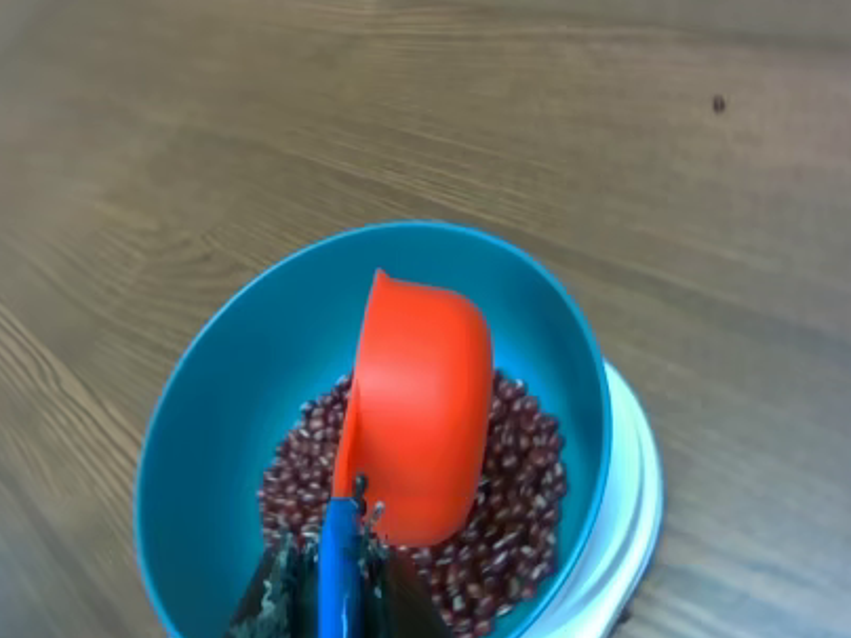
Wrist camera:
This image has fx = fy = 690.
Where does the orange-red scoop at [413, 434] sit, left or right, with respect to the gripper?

right

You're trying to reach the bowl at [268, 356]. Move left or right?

left

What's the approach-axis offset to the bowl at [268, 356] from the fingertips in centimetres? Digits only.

19.1

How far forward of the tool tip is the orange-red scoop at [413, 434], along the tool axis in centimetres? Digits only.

5.3

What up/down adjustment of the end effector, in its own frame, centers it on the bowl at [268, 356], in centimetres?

down 6.0

